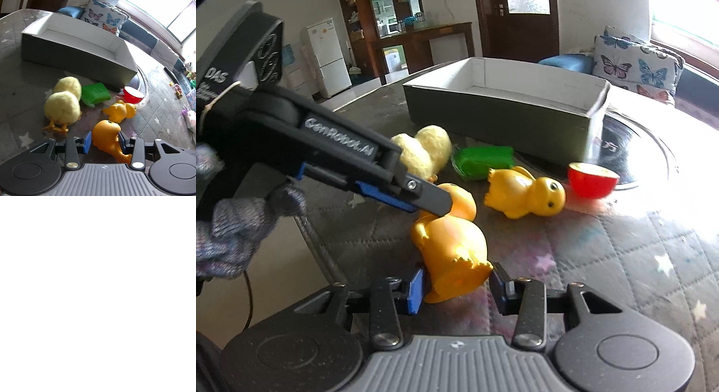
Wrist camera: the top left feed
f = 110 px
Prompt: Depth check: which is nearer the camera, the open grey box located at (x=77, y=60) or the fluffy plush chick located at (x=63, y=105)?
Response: The fluffy plush chick

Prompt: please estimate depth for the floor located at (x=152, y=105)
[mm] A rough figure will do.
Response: 331 millimetres

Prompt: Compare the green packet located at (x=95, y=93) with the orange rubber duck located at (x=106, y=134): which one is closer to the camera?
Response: The orange rubber duck

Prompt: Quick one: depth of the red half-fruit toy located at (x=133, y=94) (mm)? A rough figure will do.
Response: 264 millimetres

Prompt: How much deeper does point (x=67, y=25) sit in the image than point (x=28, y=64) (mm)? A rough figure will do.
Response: 96 millimetres

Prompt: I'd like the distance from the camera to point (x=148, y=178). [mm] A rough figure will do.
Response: 44 millimetres

